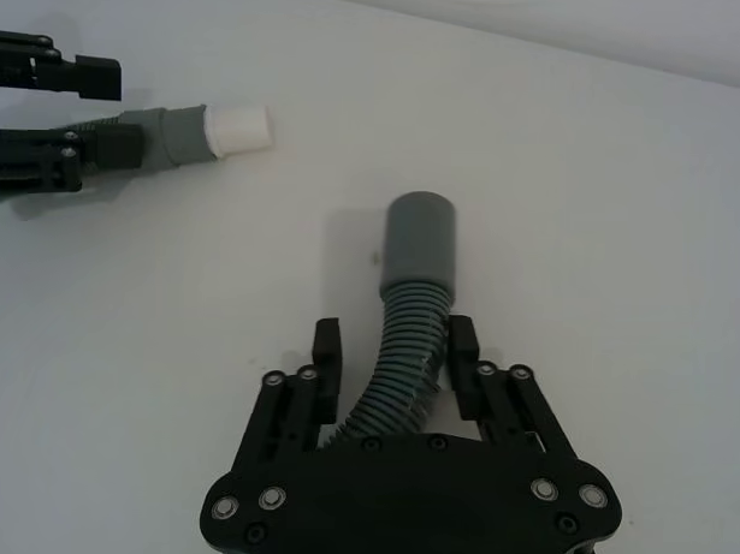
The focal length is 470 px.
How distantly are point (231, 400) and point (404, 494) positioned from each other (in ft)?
0.255

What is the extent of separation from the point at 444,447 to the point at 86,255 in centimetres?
15.8

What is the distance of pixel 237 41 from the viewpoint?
0.805ft

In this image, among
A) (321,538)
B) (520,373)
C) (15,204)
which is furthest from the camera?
(15,204)

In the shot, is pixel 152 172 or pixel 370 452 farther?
pixel 152 172

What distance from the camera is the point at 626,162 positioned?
192 mm

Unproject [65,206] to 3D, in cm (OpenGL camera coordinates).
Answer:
(-12.8, 3.0, -19.9)

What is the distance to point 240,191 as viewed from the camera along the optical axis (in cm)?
19.6

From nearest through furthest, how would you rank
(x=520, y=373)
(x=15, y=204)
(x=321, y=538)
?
(x=321, y=538) → (x=520, y=373) → (x=15, y=204)

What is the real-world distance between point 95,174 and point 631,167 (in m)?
0.224

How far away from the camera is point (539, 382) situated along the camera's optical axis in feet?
0.501

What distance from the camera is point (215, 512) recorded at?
99 mm

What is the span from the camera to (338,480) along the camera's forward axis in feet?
0.340

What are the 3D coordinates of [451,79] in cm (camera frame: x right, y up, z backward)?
(3.8, 9.3, -22.1)

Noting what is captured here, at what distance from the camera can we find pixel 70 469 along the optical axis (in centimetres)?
15.0

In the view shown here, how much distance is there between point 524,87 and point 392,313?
0.131m

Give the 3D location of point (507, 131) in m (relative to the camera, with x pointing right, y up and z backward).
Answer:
(0.060, 0.063, -0.204)

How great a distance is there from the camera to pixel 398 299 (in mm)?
161

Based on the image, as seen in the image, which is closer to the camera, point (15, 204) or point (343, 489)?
point (343, 489)

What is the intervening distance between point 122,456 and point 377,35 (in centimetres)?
21.8

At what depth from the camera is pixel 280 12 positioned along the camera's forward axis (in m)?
0.255

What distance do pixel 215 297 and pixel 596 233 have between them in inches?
5.69
